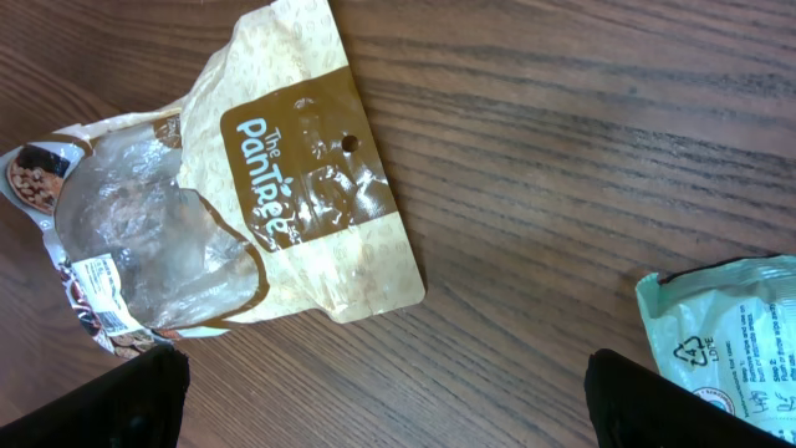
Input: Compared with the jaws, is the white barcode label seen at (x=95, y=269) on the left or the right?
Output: Should be left.
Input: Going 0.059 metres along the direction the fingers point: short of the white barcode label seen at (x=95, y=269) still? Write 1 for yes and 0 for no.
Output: 1
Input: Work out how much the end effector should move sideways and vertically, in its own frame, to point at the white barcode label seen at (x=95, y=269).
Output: You'd move 0.169 metres left and 0.046 metres down.
